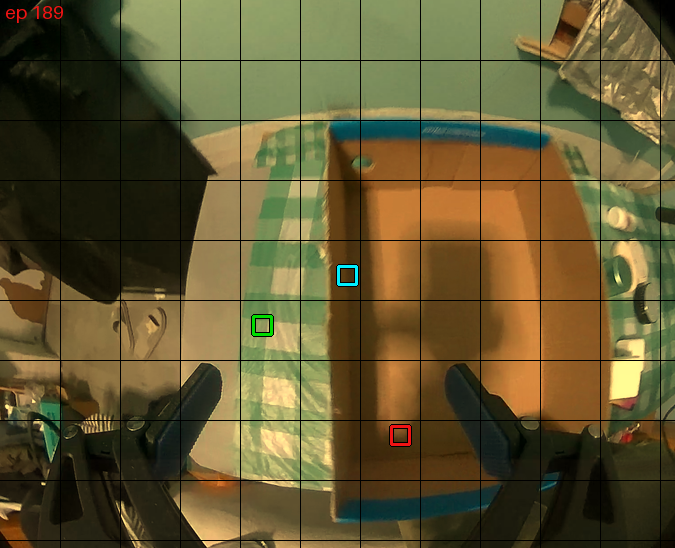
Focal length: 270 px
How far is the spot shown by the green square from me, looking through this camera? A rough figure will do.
approximately 28 cm
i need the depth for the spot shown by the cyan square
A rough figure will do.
approximately 28 cm
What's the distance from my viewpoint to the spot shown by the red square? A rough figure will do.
approximately 23 cm
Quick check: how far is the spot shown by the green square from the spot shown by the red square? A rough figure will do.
approximately 18 cm
